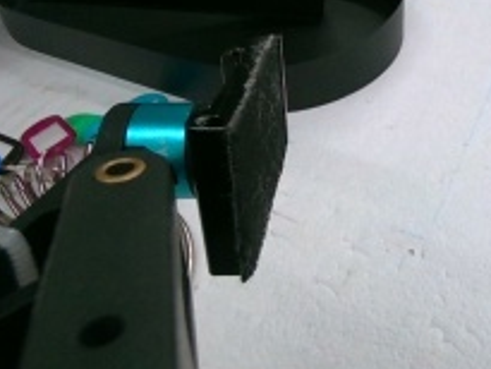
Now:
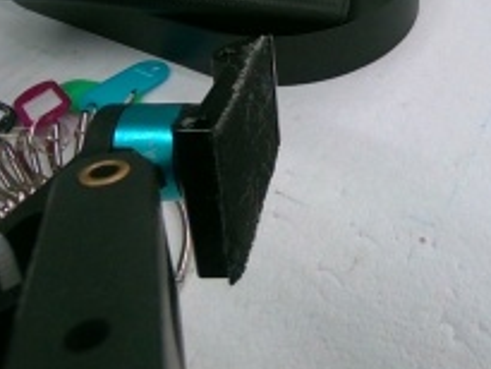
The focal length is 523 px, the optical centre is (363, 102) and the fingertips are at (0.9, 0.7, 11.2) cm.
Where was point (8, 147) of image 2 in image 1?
[17, 178]
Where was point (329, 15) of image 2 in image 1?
[319, 45]
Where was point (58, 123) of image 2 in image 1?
[65, 154]
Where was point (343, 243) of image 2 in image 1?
[337, 257]
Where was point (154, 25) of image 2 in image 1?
[153, 59]
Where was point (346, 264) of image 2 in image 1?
[340, 276]
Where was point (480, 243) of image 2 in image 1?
[465, 252]
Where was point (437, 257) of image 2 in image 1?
[425, 267]
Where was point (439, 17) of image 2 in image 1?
[422, 46]
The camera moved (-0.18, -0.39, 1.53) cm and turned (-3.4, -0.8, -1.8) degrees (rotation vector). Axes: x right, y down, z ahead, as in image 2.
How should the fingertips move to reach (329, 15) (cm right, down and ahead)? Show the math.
Match in image 1: (319, 45)
Lens distortion: small
With the camera's turn undone = (319, 45) rotated by (3.4, 0.8, 1.8) degrees = (328, 12)
Parallax in y = 12 − 15 = -3 px, too small to triangulate
Depth ≈ 24.6 cm
Right of the camera = (x − centre x) × depth / focal length = (329 − 363) × 24.6 / 523 = -1.6 cm
Down from the camera = (y − centre y) × depth / focal length = (15 − 102) × 24.6 / 523 = -4.1 cm
Offset = (right, down, depth) − fingertips = (-1.6, -4.1, 24.6) − (0.9, 0.7, 11.2) = (-2.5, -4.8, 13.4) cm
Would the fingertips close on that exact spot? no
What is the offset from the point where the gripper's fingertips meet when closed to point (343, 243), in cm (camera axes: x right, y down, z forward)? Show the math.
Match in image 1: (337, 257)
Lens distortion: small
With the camera's turn undone = (337, 257) rotated by (3.4, 0.8, 1.8) degrees = (340, 223)
Parallax in y = 223 − 243 = -20 px
Pixels from centre = 223 − 102 = 121 px
Depth = (focal length × move down − pixels from centre × move ahead) / parallax = (523 × (-0.39) − 121 × 1.53) / (-20) = (-203.97 − 185.13) / (-20) = -389.1 / (-20) = 19.5 cm
Right of the camera = (x − centre x) × depth / focal length = (343 − 363) × 19.5 / 523 = -0.7 cm
Down from the camera = (y − centre y) × depth / focal length = (243 − 102) × 19.5 / 523 = 5.3 cm
Offset = (right, down, depth) − fingertips = (-0.7, 5.3, 19.5) − (0.9, 0.7, 11.2) = (-1.6, 4.6, 8.3) cm
Would the fingertips close on that exact spot? no
